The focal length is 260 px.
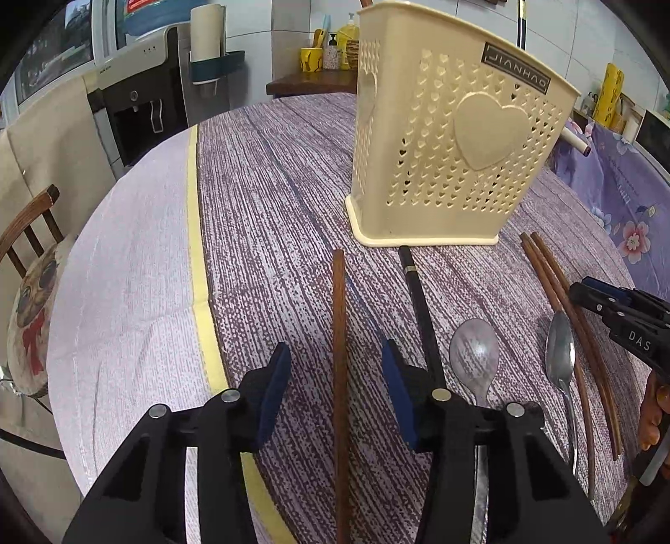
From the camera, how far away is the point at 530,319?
0.148m

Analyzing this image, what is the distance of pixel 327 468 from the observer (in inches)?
3.74

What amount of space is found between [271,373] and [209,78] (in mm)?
701

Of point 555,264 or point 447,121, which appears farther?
point 555,264

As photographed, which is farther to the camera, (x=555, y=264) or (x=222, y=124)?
(x=222, y=124)

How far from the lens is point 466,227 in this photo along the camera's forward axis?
0.569ft

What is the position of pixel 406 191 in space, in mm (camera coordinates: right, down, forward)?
(42, -54, 144)

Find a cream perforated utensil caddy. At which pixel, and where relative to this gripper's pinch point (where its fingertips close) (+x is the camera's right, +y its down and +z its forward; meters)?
(452, 155), offset (0.066, -0.105, -0.010)

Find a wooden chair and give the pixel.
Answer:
(33, 211)

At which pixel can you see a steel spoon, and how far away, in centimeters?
(475, 352), 12.3 centimeters

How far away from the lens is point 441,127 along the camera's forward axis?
0.345 feet

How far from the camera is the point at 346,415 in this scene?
0.111 m

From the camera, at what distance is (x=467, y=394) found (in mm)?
118

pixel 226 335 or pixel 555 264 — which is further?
pixel 555 264

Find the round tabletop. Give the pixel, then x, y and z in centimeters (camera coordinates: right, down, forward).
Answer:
(268,176), at (-6.3, -9.9, 22.3)

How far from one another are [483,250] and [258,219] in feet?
0.599

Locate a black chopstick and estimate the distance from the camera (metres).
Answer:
(419, 301), 0.148 metres

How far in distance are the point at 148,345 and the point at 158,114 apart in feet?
2.305

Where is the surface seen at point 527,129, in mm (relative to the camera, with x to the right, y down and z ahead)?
(114, -90, 100)

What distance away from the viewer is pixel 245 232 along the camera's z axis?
0.179m

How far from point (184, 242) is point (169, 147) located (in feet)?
0.739

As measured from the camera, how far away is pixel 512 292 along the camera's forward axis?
16.2cm
